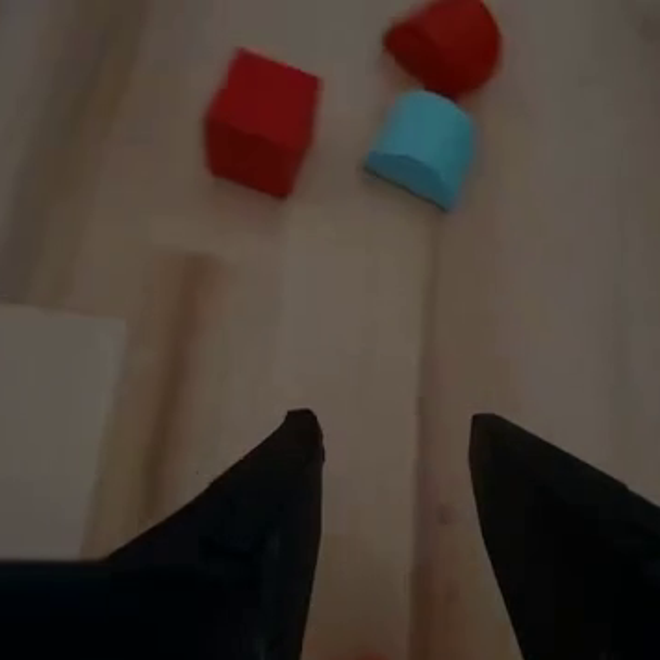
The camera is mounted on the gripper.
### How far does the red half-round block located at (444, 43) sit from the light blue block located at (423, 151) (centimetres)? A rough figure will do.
5 cm

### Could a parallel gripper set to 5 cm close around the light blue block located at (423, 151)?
yes

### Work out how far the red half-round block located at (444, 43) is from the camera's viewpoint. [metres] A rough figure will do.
0.22 m

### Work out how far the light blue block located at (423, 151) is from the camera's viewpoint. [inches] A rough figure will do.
8 in

